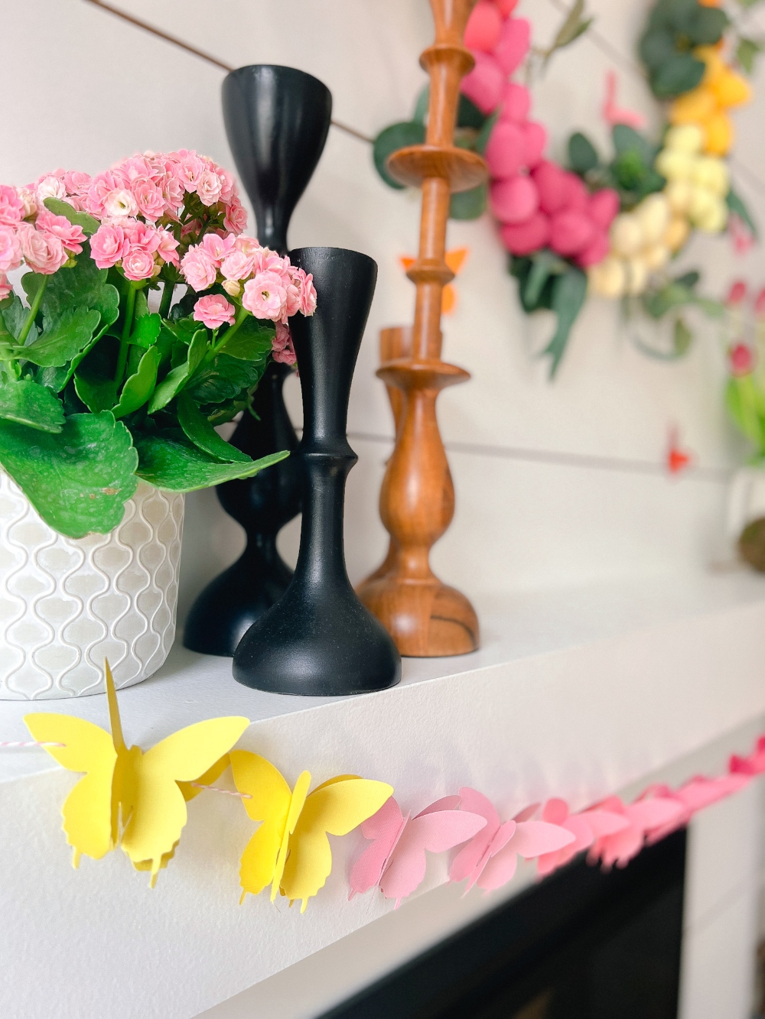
the black candlestick located at (274,190)/the green leaf located at (190,462) farther from lens: black candlestick
size winner the pink flower cluster located at (250,283) or the black candlestick located at (274,190): black candlestick
required jaw opening for the yellow paper butterfly located at (133,782) (metres): 0.077
the pink flower cluster located at (250,283)–the green leaf located at (190,462) distance (metres): 0.072
the yellow paper butterfly located at (133,782) camera depth (metres): 0.368
camera range to the pink flower cluster located at (250,283) (metres): 0.392
